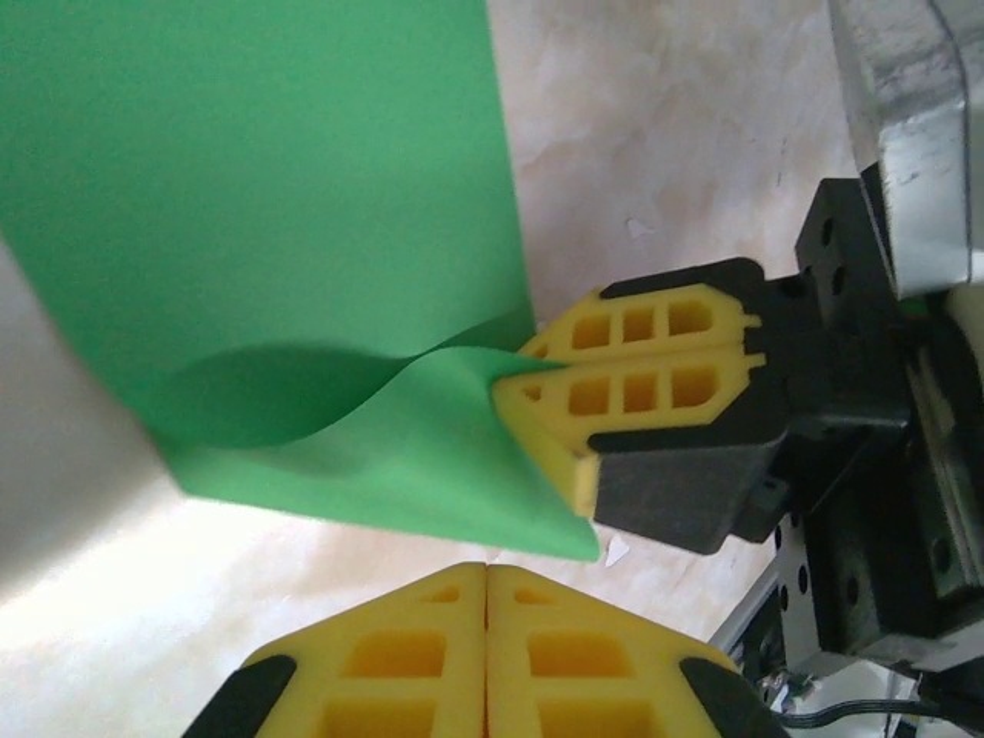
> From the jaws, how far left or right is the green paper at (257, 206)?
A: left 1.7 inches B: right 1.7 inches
A
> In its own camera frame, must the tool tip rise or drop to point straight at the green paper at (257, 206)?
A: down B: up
B
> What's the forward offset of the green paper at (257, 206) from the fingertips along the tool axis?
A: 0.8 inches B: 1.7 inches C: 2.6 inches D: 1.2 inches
B
